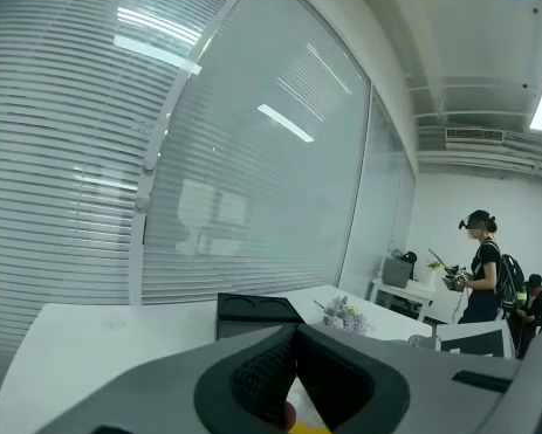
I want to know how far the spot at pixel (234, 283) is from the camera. ~59.9 cm
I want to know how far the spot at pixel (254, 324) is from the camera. ~34.7 cm
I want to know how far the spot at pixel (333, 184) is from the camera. ~88.8 cm
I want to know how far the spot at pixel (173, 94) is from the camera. ~42.3 cm
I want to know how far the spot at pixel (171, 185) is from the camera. ~46.0 cm
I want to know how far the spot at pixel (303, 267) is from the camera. ~81.5 cm
